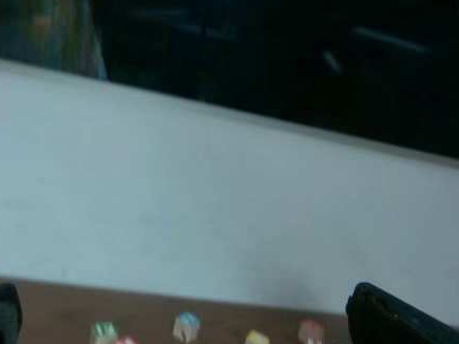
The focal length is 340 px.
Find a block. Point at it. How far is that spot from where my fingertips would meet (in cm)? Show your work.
Where the fingertips would meet: pixel (178, 303), depth ~ 9.5 cm
Block: pixel (187, 323), depth ~ 54.5 cm
Ahead = object depth - fingertip depth = 54.5 - 9.5 = 45.0 cm
Right of the fingertips ~ 1.0 cm
Down from the fingertips ~ 19.1 cm
Straight-line distance = sqrt(ahead**2 + right**2 + down**2) = sqrt(45.0**2 + 1.0**2 + 19.1**2) = 48.9 cm
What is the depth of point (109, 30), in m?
0.60
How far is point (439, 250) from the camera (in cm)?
76.7
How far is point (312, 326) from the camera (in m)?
0.61
